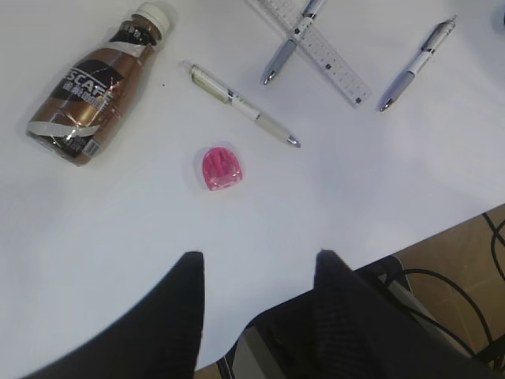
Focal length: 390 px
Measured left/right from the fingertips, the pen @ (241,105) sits 17 millimeters left.
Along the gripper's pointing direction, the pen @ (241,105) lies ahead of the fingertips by 299 millimeters.
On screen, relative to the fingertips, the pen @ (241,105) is higher.
